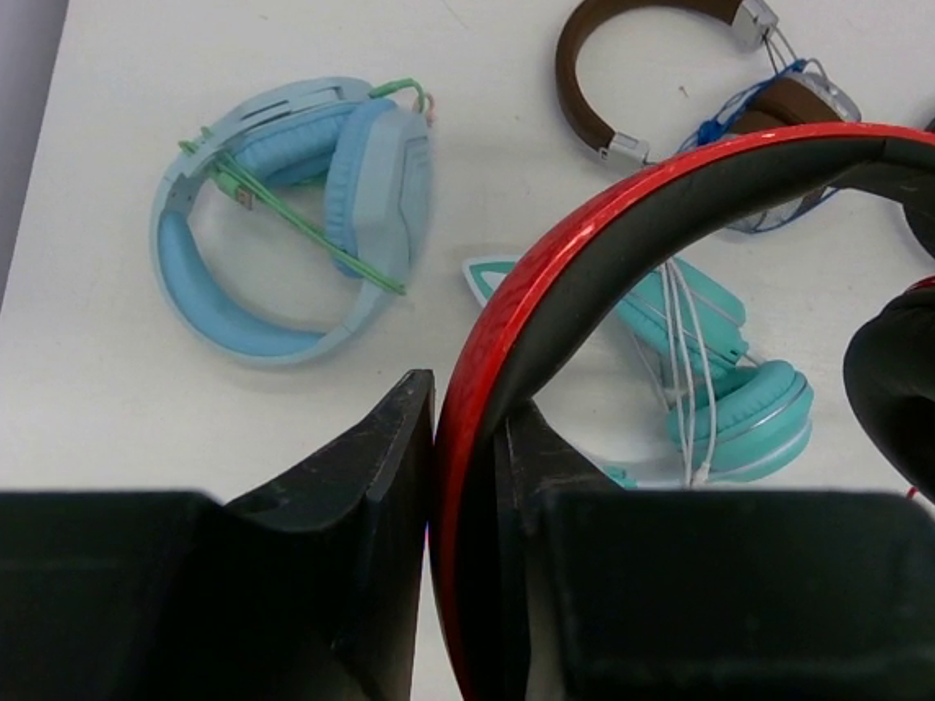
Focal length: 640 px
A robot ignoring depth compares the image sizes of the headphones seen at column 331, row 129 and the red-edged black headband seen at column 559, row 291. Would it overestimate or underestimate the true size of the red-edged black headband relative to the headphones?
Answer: overestimate
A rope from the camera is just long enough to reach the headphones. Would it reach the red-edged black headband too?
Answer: yes
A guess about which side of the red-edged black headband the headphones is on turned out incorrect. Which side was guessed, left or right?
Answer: right
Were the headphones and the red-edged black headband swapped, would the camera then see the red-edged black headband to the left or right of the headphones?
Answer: left
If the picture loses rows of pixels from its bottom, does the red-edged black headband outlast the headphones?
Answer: no
